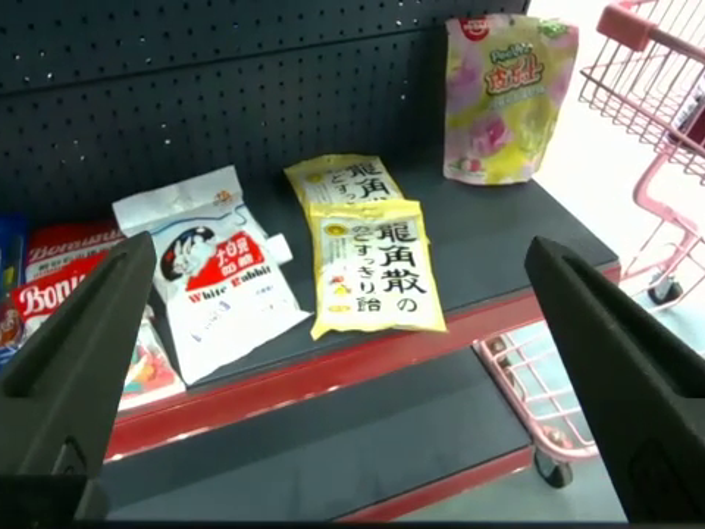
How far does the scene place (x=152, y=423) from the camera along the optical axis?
1.356 feet

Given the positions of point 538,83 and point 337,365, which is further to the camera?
point 538,83

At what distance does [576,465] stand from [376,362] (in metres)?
0.666

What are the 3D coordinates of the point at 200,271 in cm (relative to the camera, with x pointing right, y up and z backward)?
(-15.2, -0.7, -46.7)

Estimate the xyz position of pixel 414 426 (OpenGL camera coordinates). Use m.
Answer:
(0.106, -0.279, -0.829)

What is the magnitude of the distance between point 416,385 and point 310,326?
1.510 ft

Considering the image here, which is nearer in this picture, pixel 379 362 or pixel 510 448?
pixel 379 362

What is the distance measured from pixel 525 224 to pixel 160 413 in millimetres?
473

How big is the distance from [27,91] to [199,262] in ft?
0.814

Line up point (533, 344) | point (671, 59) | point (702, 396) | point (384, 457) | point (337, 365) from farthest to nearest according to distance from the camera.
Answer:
point (533, 344) → point (384, 457) → point (671, 59) → point (337, 365) → point (702, 396)

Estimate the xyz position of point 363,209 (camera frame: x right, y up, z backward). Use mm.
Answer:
(12, 65, -580)

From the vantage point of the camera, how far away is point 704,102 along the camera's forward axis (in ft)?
1.790

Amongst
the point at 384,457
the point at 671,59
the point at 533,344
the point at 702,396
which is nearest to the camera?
the point at 702,396

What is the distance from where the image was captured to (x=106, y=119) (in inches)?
20.02

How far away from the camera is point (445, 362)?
3.002 ft

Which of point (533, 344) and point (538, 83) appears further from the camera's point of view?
point (533, 344)

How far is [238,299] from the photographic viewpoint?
0.461m

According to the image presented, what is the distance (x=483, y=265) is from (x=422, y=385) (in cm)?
38.7

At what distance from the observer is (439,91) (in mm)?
667

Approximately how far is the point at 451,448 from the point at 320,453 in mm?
219

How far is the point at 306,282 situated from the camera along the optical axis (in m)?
0.511

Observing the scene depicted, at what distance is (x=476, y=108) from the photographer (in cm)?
61.1

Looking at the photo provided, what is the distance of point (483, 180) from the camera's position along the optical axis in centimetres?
64.9
